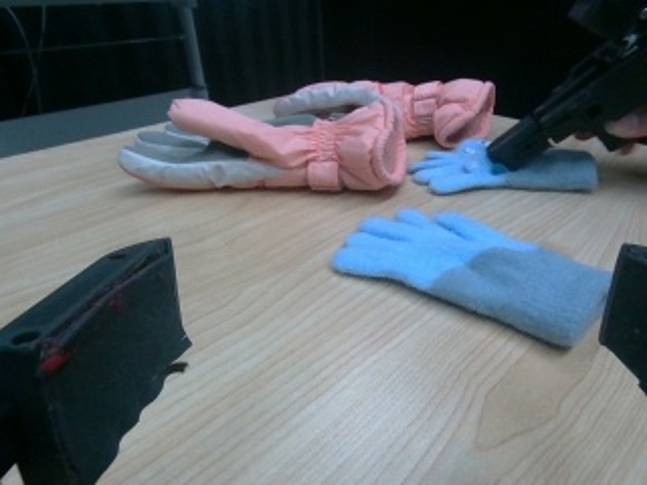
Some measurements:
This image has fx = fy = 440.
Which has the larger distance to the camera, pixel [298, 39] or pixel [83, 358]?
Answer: Pixel [298, 39]
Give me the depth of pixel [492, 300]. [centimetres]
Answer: 19.0 cm
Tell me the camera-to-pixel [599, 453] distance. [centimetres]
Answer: 13.6 cm
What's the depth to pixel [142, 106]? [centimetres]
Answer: 139.6 cm
